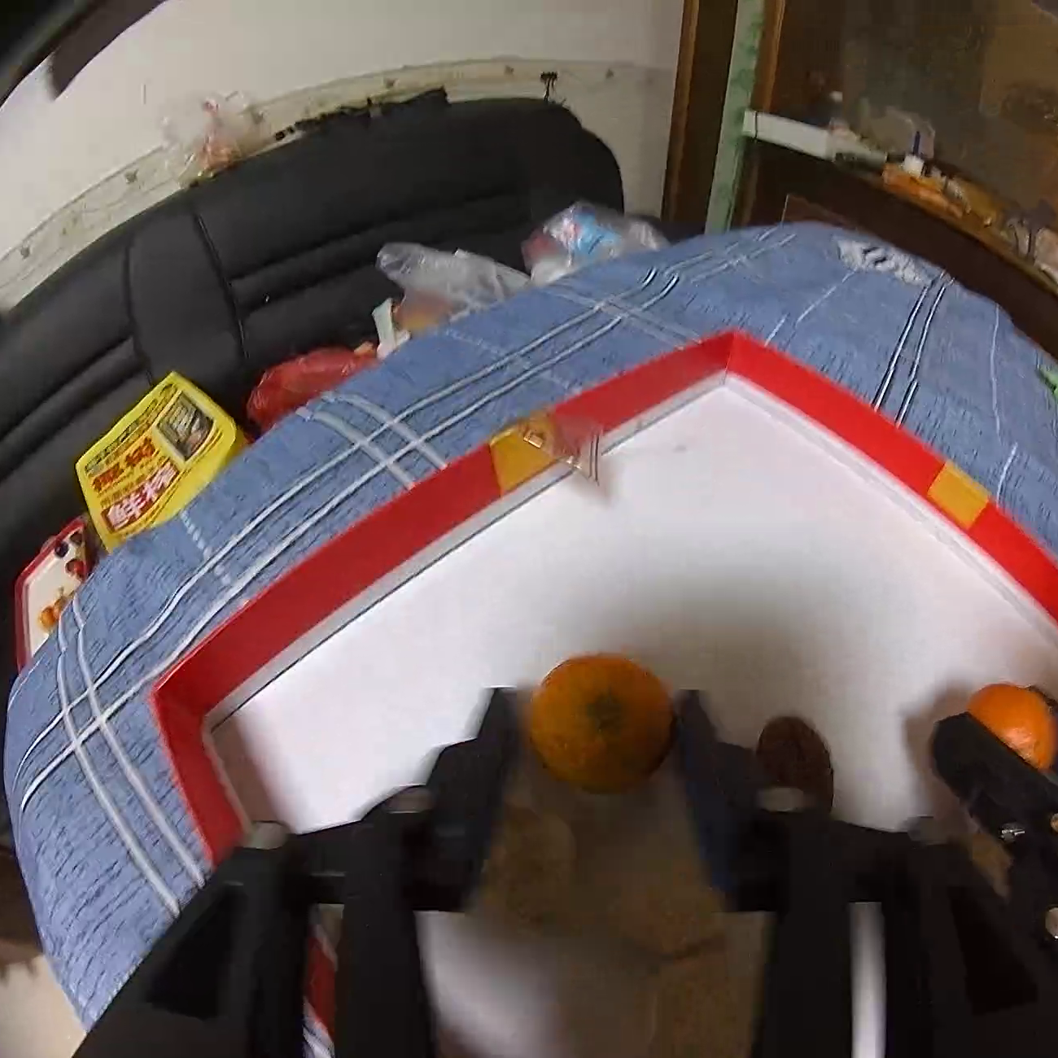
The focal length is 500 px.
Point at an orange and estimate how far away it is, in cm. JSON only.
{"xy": [602, 714], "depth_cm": 9.8}
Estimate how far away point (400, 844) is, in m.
0.06
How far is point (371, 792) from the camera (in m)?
0.11
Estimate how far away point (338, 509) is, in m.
0.15
